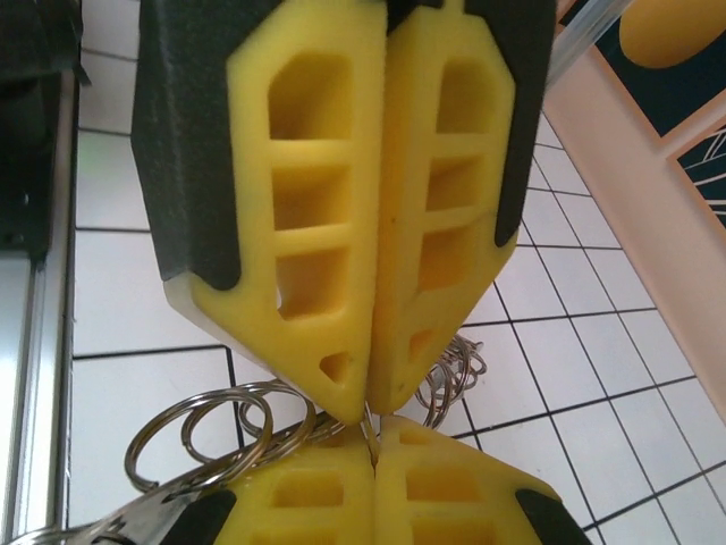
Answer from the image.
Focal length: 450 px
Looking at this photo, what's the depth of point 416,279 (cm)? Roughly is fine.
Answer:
7 cm
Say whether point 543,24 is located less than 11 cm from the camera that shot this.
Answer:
yes
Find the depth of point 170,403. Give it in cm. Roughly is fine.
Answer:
29 cm
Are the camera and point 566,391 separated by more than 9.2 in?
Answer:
yes
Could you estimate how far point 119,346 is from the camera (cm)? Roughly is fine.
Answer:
30 cm
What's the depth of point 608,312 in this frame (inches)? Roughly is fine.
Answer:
23 in
